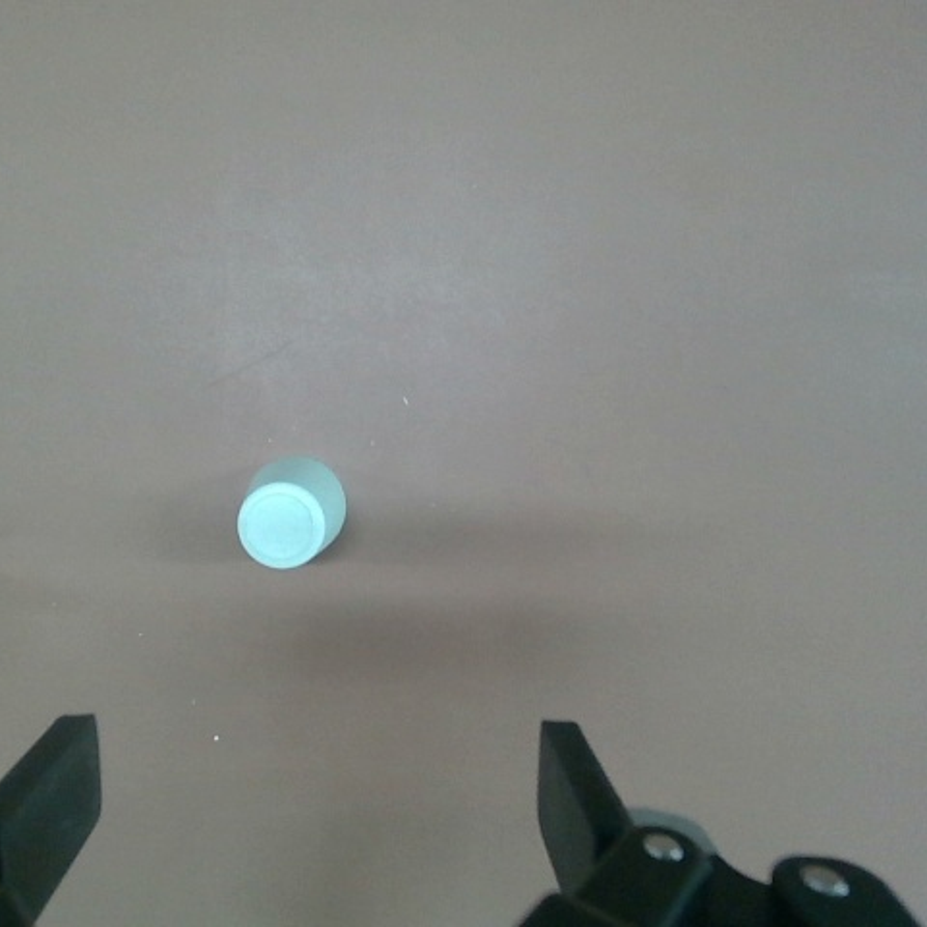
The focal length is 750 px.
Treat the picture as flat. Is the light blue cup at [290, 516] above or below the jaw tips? above
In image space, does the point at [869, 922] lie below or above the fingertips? below
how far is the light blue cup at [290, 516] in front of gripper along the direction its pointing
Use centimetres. 31.5 cm
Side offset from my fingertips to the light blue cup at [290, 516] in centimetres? 4.0 cm left
